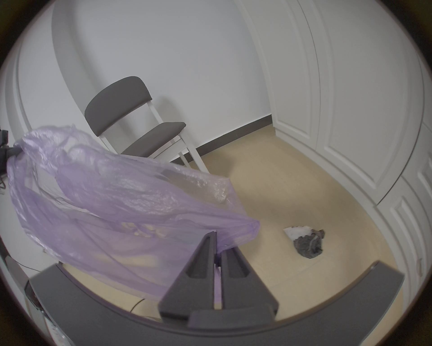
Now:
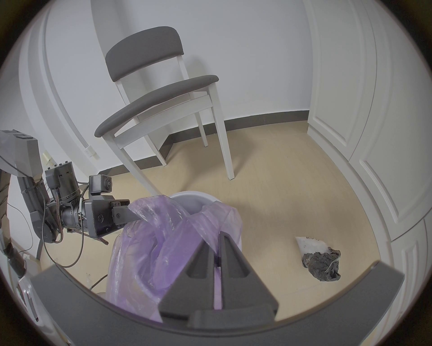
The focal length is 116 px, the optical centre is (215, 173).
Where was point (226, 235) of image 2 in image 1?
[206, 237]
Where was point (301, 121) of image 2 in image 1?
[268, 126]
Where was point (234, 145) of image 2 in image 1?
[215, 165]
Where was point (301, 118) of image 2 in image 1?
[267, 123]
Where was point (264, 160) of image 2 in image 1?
[243, 171]
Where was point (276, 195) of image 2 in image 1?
[259, 199]
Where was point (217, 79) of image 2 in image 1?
[184, 125]
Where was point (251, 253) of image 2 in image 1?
[250, 252]
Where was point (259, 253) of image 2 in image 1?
[256, 251]
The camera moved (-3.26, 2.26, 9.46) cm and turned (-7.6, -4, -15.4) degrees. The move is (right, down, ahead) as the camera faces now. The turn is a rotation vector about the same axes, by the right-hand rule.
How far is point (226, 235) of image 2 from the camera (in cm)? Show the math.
Match in image 1: (206, 237)
Lens distortion: too large to triangulate
Estimated depth ~ 8.2 cm
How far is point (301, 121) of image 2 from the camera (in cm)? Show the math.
Match in image 1: (268, 126)
Lens distortion: too large to triangulate
Estimated depth ~ 78.2 cm
